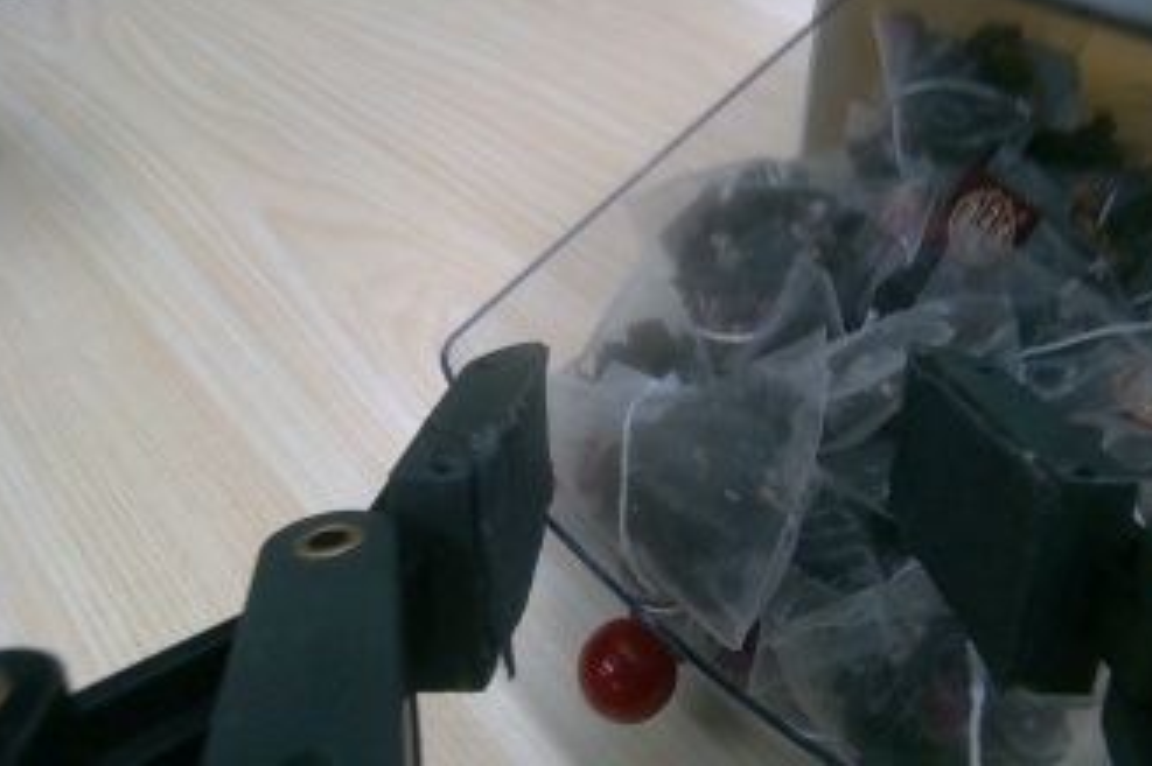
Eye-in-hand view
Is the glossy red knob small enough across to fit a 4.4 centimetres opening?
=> Yes
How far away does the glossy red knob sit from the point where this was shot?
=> Roughly 12.8 centimetres from the viewpoint.
